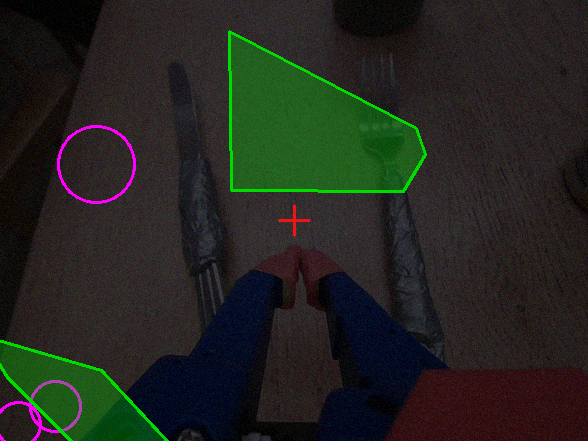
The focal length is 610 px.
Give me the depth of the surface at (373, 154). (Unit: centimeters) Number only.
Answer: 34.6
